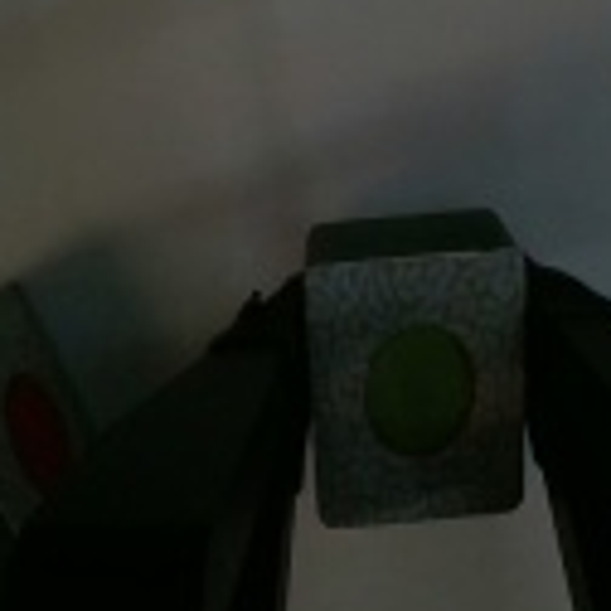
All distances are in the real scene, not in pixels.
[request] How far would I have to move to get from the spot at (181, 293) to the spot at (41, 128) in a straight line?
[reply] 3.6 cm
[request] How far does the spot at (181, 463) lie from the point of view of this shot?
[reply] 8.6 cm
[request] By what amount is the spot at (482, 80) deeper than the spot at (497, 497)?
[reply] 2.5 cm
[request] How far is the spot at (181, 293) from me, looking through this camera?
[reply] 15.7 cm
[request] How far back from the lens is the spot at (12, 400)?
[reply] 14.3 cm
